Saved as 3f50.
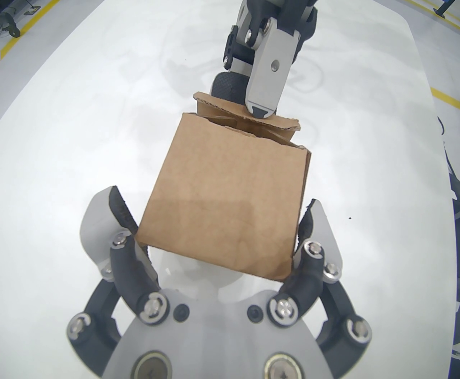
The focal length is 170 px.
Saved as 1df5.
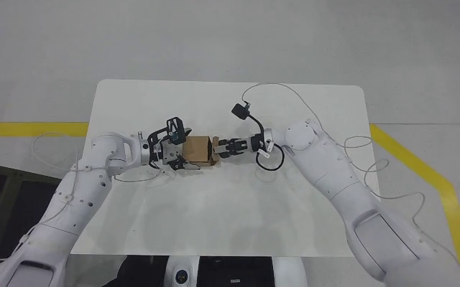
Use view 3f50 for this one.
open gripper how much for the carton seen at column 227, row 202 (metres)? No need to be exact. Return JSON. {"estimate_m": 0.08}
